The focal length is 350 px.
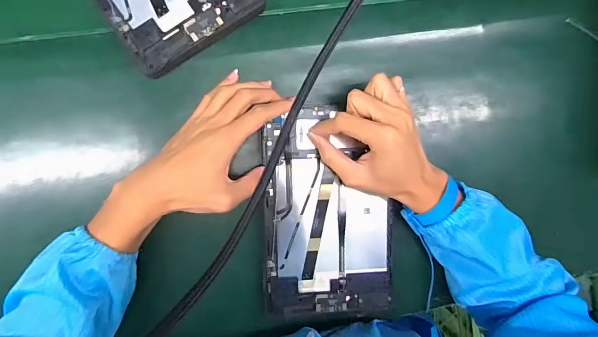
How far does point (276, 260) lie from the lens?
1.338ft

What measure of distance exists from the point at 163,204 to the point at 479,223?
1.075 feet

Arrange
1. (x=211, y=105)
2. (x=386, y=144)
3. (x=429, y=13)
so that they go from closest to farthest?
1. (x=386, y=144)
2. (x=211, y=105)
3. (x=429, y=13)

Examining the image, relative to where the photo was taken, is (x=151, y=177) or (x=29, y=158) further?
(x=29, y=158)

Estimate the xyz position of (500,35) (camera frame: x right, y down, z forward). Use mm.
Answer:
(250, -165, 440)

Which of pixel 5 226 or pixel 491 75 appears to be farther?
pixel 491 75

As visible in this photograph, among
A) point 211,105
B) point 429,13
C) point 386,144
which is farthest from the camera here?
point 429,13

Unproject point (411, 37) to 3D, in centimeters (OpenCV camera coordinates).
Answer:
(13.6, -15.8, 42.8)

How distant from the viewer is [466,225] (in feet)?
1.239

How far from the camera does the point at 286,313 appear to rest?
0.411 metres

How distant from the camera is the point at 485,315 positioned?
42.1 cm

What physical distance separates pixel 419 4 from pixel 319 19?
11.8cm

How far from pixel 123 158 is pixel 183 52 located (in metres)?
0.139

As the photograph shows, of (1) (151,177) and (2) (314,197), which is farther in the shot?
(2) (314,197)

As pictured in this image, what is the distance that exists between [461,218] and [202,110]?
302 millimetres

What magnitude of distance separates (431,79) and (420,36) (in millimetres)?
53

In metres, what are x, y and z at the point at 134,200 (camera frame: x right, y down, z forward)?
(-0.159, 0.031, 0.341)

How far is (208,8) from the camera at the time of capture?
37.1 cm

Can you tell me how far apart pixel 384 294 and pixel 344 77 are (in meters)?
0.265

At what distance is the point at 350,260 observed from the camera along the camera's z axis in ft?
1.862

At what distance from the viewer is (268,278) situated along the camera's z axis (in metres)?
0.408

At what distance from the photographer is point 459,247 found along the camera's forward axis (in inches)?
15.04

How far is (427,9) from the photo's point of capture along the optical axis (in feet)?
1.370
